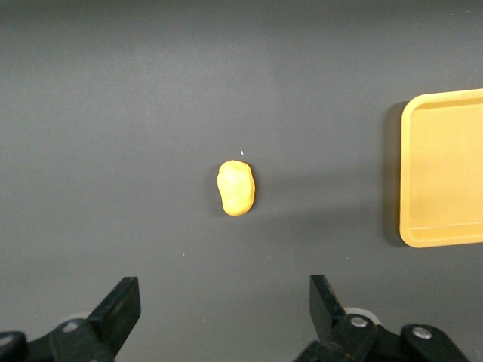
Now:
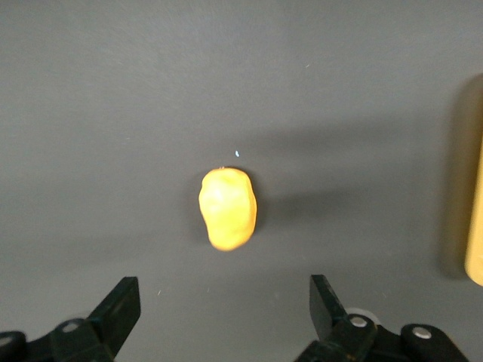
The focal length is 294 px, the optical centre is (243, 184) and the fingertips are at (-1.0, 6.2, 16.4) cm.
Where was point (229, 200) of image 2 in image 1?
[237, 179]
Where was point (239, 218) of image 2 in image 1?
[244, 191]
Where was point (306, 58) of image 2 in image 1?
[286, 92]
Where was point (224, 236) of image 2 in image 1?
[233, 204]
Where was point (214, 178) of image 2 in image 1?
[227, 166]
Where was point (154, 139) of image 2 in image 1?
[187, 142]
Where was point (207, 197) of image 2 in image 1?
[222, 178]
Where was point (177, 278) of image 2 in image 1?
[197, 241]
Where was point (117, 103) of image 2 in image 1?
[164, 118]
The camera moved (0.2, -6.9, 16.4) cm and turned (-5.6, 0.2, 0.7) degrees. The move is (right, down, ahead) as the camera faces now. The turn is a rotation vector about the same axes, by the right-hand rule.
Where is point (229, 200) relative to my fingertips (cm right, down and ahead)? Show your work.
Same point in image 1: (237, 179)
Lens distortion: small
Corrected for the turn = (237, 179) rotated by (5.6, -0.2, -0.7) degrees = (236, 150)
Disparity in y = 150 - 200 = -50 px
Pixels from centre = 150 - 184 = -34 px
Depth = (focal length · move down - pixels from centre · move ahead) / disparity = (294 · (-6.9) - (-34) · 16.4) / (-50) = (-2028.6 - (-557.6)) / (-50) = -1471 / (-50) = 29.4 cm
Right of the camera = (x - centre x) · depth / focal length = (229 - 243) · 29.4 / 294 = -1.4 cm
Down from the camera = (y - centre y) · depth / focal length = (200 - 184) · 29.4 / 294 = 1.6 cm
Offset = (right, down, depth) - fingertips = (-1.4, 1.6, 29.4) - (-1.0, 6.2, 16.4) = (-0.4, -4.6, 13.0) cm
If I closed now, would that point be between the fingertips? no
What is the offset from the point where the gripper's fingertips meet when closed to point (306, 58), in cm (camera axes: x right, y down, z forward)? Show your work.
Same point in image 1: (286, 92)
Lens distortion: small
Corrected for the turn = (286, 92) rotated by (5.6, -0.2, -0.7) degrees = (285, 59)
Disparity in x = 285 - 306 = -21 px
Pixels from centre = 285 - 243 = 42 px
Depth = (focal length · move right - pixels from centre · move ahead) / disparity = (294 · 0.2 - 42 · 16.4) / (-21) = (58.8 - 688.8) / (-21) = -630 / (-21) = 30.0 cm
Right of the camera = (x - centre x) · depth / focal length = (306 - 243) · 30.0 / 294 = 6.4 cm
Down from the camera = (y - centre y) · depth / focal length = (58 - 184) · 30.0 / 294 = -12.9 cm
Offset = (right, down, depth) - fingertips = (6.4, -12.9, 30.0) - (-1.0, 6.2, 16.4) = (7.4, -19.1, 13.6) cm
If I closed now, would that point be between the fingertips? no
